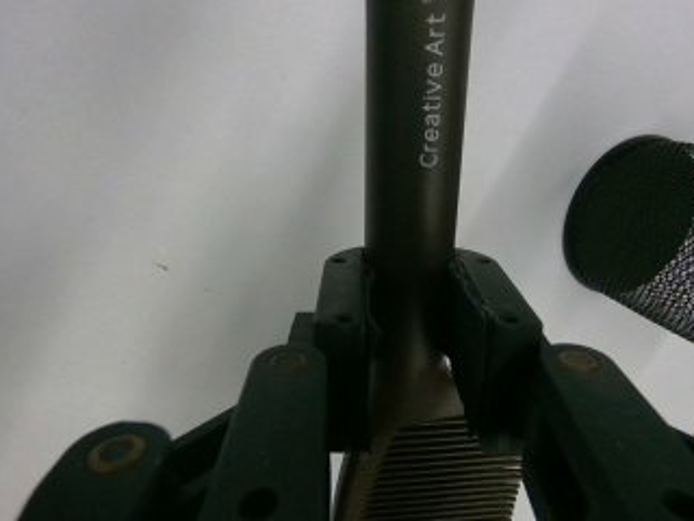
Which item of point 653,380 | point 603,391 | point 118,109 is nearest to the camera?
point 603,391

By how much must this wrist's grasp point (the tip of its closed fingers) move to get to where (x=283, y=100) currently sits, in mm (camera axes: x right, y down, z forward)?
(-36, -63, 56)

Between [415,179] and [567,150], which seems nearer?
[415,179]

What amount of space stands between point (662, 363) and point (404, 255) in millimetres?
295

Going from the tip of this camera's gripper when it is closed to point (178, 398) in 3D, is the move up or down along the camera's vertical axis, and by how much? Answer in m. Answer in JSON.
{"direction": "down", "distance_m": 0.051}

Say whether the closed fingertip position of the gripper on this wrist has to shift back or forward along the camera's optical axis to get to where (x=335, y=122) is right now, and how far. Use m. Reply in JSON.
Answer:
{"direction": "forward", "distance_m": 0.065}

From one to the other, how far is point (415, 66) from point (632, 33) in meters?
0.192

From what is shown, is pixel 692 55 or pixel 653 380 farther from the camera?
pixel 653 380

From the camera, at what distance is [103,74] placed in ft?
0.491

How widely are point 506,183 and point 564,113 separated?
0.040 metres

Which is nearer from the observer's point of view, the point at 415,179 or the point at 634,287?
the point at 415,179

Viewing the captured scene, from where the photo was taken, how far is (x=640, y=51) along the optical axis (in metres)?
0.204

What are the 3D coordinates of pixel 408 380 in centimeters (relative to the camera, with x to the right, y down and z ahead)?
(1.2, 2.2, 8.7)

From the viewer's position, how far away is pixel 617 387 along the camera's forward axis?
0.062 metres

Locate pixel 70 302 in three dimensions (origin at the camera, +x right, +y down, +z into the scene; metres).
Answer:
(-0.098, 0.015, 0.171)

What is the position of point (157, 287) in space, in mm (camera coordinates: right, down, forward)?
(-70, 10, 179)

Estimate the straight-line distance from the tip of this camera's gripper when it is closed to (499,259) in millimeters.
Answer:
126

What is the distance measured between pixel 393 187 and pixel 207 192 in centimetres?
11.5

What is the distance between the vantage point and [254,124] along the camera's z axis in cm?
16.8

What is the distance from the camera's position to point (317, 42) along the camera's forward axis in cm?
16.4

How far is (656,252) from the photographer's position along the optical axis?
18.6 cm

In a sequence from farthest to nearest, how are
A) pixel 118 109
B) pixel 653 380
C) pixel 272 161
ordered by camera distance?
1. pixel 653 380
2. pixel 272 161
3. pixel 118 109

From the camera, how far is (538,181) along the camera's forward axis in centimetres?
21.3

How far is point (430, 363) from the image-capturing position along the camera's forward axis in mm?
86

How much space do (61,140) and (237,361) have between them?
4.08 inches

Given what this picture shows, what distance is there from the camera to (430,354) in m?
0.085

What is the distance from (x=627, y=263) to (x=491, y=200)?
0.065m
